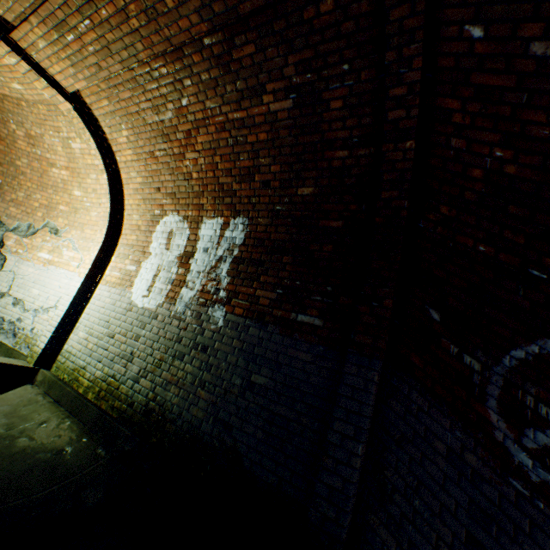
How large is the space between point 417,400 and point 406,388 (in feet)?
0.38

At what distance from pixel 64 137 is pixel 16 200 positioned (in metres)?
2.13

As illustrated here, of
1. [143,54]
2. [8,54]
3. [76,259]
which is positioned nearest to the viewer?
[143,54]

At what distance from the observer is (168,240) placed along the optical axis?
450 cm

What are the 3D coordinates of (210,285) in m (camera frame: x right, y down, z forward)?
(-0.89, 0.15, 3.77)

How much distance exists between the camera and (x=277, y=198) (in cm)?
347

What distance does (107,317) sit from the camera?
14.7ft

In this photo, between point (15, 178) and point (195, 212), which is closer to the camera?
point (195, 212)

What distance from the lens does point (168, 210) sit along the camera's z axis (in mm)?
4559

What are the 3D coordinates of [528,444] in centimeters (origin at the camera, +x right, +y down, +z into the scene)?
(173, 115, 187)

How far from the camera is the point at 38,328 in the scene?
5133mm

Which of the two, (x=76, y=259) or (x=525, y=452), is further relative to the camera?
(x=76, y=259)

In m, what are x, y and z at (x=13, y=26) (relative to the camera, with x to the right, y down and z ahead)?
(-3.48, -3.31, 3.66)

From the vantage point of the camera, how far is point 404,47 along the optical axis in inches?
84.6

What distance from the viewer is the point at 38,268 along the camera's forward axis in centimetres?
578

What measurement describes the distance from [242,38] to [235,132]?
0.94 metres

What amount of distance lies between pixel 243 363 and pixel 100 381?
2.35m

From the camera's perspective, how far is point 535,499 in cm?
176

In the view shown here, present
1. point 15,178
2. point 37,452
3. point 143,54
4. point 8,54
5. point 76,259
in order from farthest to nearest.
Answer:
point 15,178
point 76,259
point 8,54
point 143,54
point 37,452

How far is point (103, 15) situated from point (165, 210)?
93.1 inches

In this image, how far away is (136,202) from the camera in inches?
197

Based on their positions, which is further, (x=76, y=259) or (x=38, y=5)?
(x=76, y=259)

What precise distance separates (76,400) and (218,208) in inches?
130
